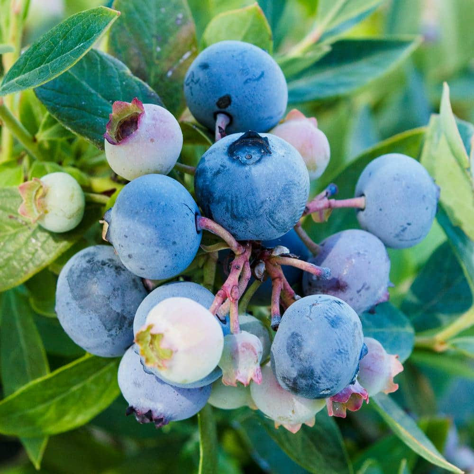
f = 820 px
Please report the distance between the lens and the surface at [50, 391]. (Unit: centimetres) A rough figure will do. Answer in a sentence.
The distance from the camera to the surface at [50, 391] is 14cm.
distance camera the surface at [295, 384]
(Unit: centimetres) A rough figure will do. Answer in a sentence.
Looking through the camera, the surface at [295, 384] is about 11cm away.
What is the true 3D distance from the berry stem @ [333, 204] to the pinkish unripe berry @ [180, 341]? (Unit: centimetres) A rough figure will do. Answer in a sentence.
distance from the berry stem @ [333, 204] to the pinkish unripe berry @ [180, 341] is roughly 4cm
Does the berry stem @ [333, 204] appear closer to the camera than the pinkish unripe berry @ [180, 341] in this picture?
no
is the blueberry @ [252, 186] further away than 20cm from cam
no
